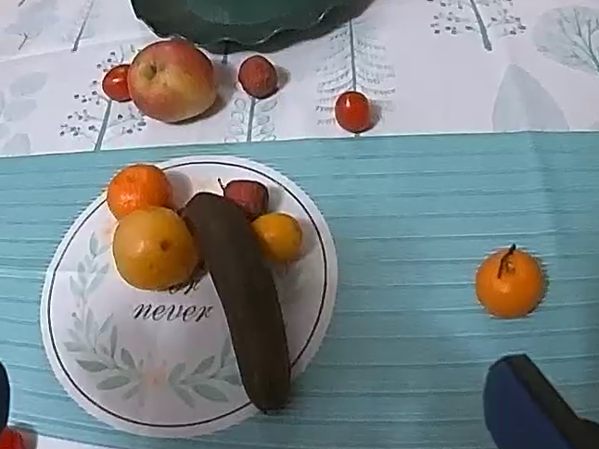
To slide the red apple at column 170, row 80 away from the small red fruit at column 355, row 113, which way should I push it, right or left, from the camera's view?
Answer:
left
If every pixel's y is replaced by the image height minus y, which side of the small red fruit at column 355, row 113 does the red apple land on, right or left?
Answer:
left
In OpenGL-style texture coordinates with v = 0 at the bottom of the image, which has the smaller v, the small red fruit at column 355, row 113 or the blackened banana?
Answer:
the blackened banana
